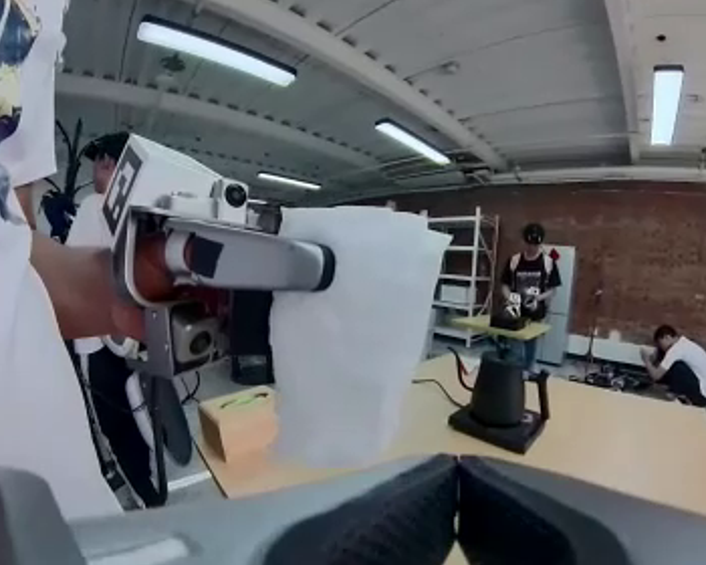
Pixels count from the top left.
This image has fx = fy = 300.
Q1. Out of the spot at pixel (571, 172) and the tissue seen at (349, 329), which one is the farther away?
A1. the spot at pixel (571, 172)

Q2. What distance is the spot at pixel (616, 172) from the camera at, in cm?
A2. 267 centimeters

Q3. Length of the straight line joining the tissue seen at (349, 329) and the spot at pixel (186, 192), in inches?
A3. 6 inches

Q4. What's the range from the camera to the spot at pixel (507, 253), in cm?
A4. 406 centimeters

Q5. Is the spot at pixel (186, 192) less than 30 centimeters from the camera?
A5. yes

